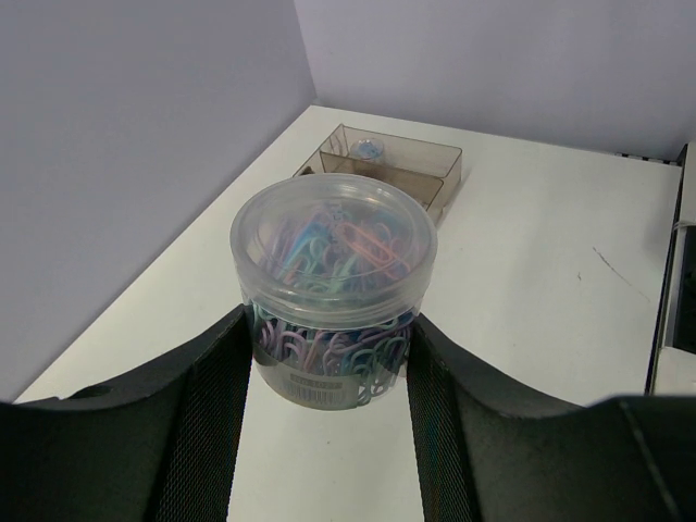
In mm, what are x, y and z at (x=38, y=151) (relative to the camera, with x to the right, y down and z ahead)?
(-378, -138, 517)

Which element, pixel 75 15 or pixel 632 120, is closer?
pixel 75 15

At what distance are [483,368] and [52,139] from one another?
24.15 inches

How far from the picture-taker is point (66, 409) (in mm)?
58

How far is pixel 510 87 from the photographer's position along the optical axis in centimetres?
73.0

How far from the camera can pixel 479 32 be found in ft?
2.262

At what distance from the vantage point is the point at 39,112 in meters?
0.504

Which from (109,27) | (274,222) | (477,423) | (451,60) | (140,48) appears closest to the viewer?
(477,423)

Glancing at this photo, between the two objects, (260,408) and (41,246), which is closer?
(260,408)

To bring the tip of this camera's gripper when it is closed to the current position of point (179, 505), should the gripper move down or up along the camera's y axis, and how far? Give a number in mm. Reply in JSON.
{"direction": "down", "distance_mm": 29}

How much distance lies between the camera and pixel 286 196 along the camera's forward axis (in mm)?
134

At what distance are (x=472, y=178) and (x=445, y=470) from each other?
67.6cm

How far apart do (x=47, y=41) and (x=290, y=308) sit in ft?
1.890

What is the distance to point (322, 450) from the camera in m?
0.467

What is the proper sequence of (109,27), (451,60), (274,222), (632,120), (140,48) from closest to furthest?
1. (274,222)
2. (109,27)
3. (140,48)
4. (632,120)
5. (451,60)

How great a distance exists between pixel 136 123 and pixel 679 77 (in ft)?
2.577

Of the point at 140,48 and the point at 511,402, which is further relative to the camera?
the point at 140,48

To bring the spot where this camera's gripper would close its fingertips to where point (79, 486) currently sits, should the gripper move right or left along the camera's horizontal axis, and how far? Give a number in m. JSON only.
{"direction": "left", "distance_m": 0.030}

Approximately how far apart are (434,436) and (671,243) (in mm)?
632

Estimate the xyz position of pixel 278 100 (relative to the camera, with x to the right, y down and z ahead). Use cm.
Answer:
(-13.7, -33.1, 86.0)

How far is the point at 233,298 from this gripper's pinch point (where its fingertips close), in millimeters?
503

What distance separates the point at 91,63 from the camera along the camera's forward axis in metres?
0.538

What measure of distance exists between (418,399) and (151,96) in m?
0.656

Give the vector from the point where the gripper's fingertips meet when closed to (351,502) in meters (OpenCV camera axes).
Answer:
(0.011, 0.225, 0.280)

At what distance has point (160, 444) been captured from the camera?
0.073 meters

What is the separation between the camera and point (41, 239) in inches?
21.57

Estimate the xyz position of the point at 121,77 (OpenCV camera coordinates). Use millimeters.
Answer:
(-307, -254, 575)
